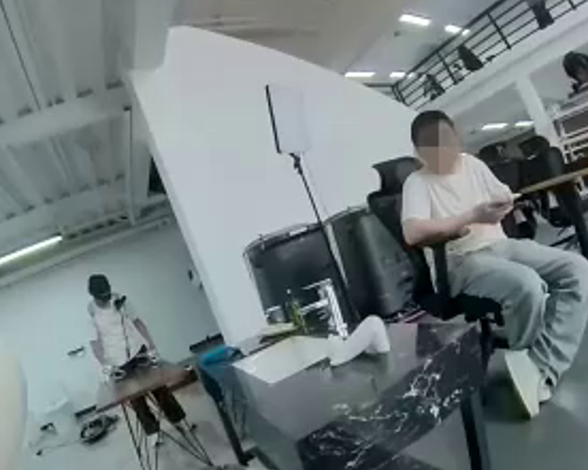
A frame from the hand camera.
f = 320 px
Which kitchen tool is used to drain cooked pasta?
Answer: A colander
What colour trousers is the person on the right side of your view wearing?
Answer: Light blue or grey
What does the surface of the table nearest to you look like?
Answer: It is black with white marble-like veins.
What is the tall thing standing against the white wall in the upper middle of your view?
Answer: It is a flat rectangular panel, like a studio light, on a thin dark stand.
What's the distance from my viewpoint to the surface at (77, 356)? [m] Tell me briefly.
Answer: The camera depth at the surface at (77, 356) is 3.75m.
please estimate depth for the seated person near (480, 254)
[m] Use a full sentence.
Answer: The range from the camera to the seated person near (480, 254) is 1.34m.
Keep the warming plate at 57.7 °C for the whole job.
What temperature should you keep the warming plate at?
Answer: The warming plate should be kept at 57.7 °C.
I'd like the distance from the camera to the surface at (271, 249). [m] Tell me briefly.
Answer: Measured from the camera, the surface at (271, 249) is 2.25m away.
